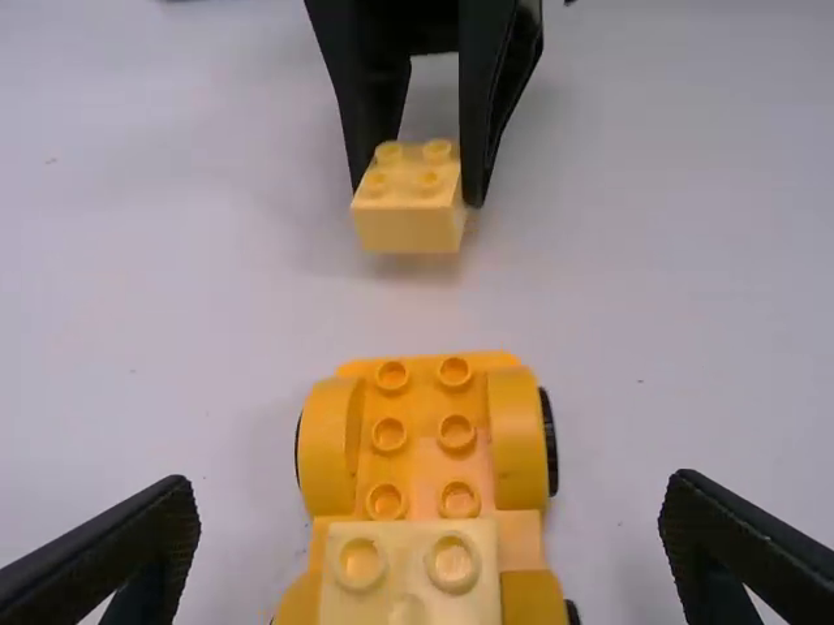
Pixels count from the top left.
Q: need the TCP aimed at the pale-yellow brick @ column 408, row 585, camera frame up or down?
A: down
